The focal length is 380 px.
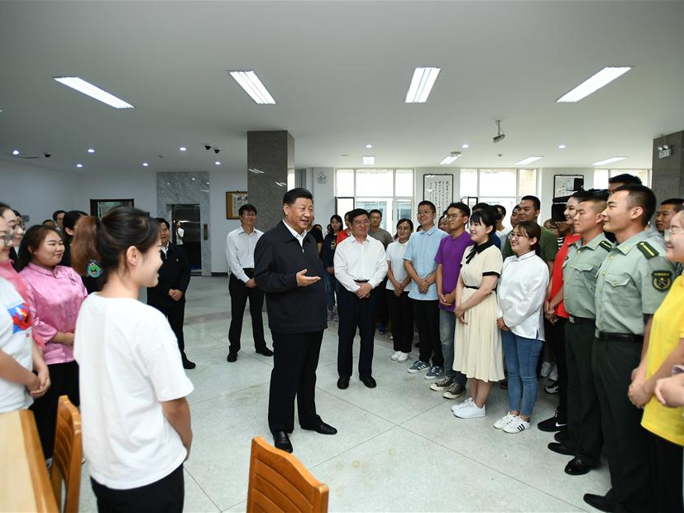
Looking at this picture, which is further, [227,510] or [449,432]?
[449,432]

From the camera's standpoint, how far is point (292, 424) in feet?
8.67

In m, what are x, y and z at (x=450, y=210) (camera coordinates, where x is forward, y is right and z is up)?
(3.51, 0.98, 0.42)

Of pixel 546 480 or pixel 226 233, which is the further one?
pixel 226 233

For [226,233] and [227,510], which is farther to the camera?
[226,233]

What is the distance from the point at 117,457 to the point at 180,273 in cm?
314

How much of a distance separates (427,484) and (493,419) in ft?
3.44

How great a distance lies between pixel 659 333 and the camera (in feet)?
5.50

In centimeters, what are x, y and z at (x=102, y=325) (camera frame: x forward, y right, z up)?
(107, -68, -20)

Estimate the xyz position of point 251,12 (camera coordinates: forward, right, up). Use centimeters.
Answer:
(328, -79, 211)

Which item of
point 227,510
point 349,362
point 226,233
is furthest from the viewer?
point 226,233

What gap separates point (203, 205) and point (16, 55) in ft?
26.9

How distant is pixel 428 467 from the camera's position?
7.82 ft

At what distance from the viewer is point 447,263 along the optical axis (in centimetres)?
354

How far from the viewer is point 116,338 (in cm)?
106

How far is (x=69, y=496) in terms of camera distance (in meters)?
1.22

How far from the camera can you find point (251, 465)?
48.3 inches

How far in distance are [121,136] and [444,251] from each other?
7.13 metres

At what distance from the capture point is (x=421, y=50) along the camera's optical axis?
402 cm

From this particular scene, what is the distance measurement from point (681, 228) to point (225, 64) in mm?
4360

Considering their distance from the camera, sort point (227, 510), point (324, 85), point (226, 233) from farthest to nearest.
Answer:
1. point (226, 233)
2. point (324, 85)
3. point (227, 510)

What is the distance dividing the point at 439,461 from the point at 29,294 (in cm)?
265

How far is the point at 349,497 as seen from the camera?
2.10 m
